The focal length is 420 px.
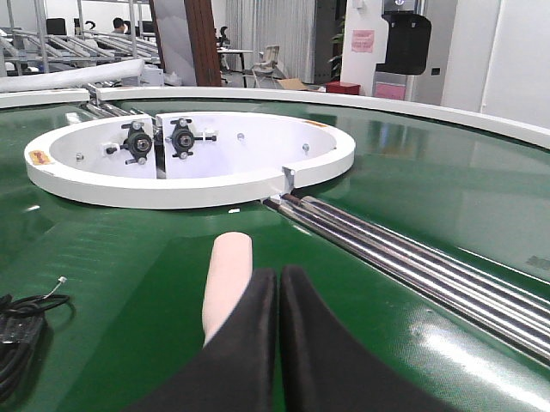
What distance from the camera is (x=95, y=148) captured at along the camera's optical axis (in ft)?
3.131

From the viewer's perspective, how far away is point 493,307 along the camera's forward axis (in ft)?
1.406

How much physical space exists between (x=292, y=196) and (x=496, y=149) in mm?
614

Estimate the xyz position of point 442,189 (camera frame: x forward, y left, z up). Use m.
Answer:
(0.756, -0.294, 0.005)

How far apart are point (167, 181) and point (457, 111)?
1047mm

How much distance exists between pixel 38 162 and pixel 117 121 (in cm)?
33.9

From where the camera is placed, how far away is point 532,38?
2.911 metres

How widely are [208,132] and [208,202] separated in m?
0.549

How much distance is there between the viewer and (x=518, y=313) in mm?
421

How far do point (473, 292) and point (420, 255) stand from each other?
8.3 cm

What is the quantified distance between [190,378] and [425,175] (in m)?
0.815

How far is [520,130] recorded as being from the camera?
3.675ft

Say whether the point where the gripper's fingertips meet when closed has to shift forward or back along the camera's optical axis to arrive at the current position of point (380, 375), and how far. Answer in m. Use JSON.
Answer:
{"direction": "back", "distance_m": 0.049}

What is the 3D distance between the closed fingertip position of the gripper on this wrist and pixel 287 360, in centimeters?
3.0

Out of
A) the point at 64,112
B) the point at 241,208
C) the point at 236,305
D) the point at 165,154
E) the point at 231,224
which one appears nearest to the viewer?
the point at 236,305

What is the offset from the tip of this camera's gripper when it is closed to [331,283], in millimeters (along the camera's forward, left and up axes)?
(339, -60, -69)

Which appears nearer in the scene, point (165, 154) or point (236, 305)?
point (236, 305)

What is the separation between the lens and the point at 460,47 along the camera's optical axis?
332.2 centimetres

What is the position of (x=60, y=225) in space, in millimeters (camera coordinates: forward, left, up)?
(562, 284, -44)

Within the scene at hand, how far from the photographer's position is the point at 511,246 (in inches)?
21.97

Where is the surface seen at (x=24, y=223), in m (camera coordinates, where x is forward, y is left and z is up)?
(0.564, 0.333, -0.042)

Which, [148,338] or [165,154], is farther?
[165,154]

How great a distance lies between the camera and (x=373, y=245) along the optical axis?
1.779 ft

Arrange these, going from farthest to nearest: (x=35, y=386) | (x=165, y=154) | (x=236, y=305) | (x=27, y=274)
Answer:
(x=165, y=154), (x=27, y=274), (x=35, y=386), (x=236, y=305)

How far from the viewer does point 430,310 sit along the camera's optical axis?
42.0 centimetres

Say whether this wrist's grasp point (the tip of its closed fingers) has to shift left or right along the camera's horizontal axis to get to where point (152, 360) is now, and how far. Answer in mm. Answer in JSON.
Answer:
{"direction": "left", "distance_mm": 99}

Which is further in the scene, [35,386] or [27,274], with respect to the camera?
[27,274]
